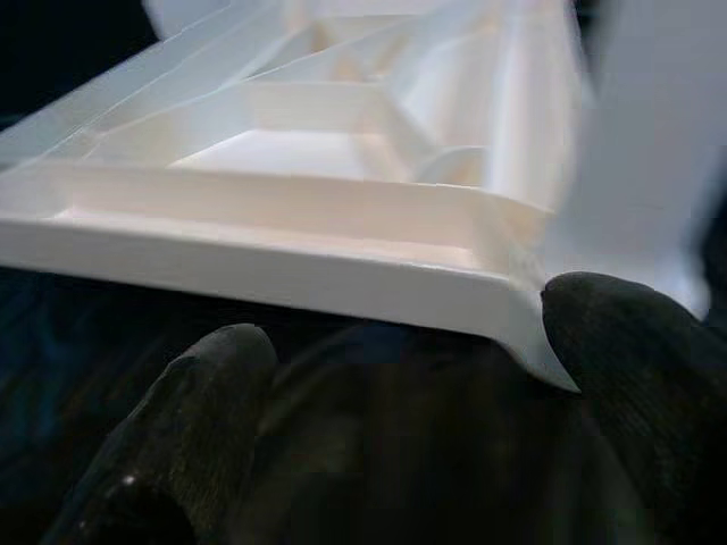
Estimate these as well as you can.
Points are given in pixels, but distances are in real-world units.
the point at 211,504 to the point at 527,261 straight line ... 4.0 inches.
the point at 527,261 distance from lens ... 5.2 inches.
depth of the point at 339,313 ... 6.3 inches.
